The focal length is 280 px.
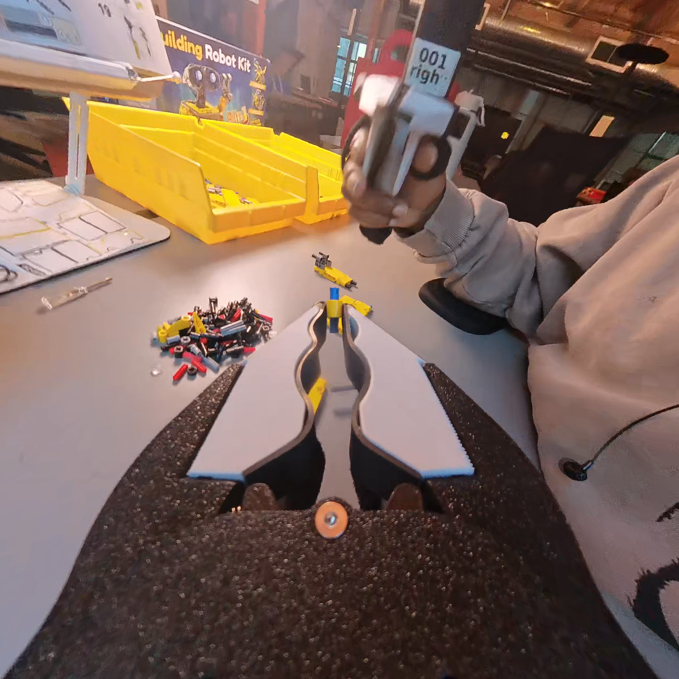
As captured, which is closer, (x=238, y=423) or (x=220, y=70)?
(x=238, y=423)

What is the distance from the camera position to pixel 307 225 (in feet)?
1.85

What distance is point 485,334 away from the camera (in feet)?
1.34

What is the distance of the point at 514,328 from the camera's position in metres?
0.44

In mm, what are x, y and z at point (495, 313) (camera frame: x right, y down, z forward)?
(221, -36, 403)

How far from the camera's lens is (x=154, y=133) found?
50.6 centimetres

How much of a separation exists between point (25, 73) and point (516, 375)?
21.76 inches

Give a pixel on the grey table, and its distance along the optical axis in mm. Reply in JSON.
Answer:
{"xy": [92, 404], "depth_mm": 198}

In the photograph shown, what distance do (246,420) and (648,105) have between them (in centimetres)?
748.2

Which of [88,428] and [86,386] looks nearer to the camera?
[88,428]

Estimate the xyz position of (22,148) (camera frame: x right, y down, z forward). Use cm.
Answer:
(-200.4, -120.9, 180.3)

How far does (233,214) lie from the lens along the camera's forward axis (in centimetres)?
38.6

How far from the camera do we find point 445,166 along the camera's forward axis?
23.3 cm

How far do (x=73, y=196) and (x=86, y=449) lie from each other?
35.4cm

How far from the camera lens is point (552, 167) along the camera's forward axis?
1051mm

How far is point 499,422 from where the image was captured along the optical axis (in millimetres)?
284

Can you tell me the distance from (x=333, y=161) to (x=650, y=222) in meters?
0.60
